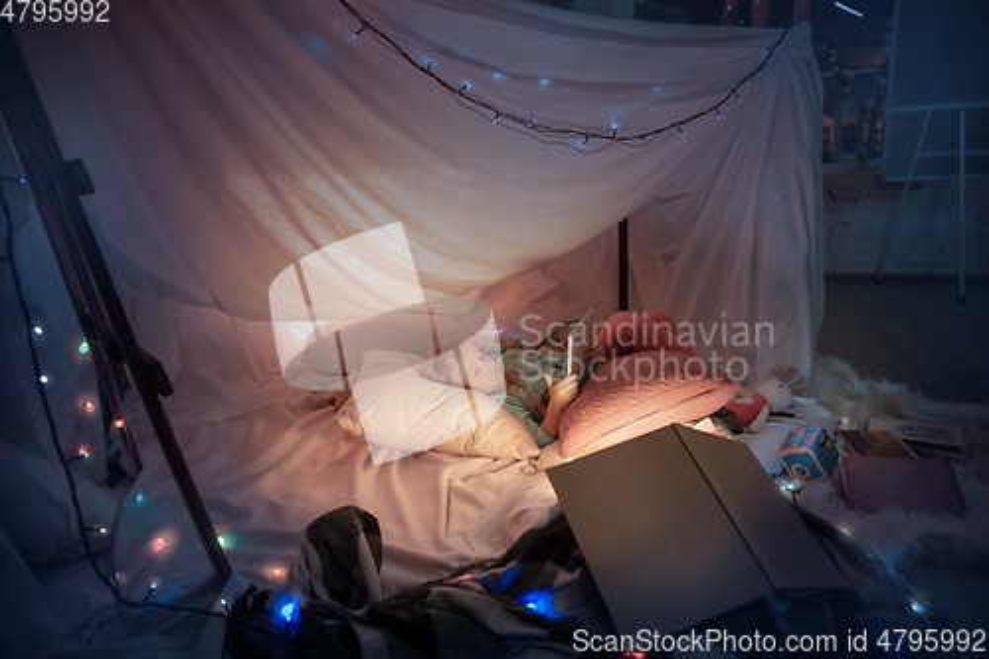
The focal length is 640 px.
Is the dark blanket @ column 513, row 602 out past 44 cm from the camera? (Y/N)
Y.
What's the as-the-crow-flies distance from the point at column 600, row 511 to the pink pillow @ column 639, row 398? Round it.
~36 cm.
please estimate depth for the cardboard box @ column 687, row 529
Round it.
~99 cm.
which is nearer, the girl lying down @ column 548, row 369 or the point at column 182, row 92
The point at column 182, row 92.
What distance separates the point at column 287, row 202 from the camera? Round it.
~121 cm.
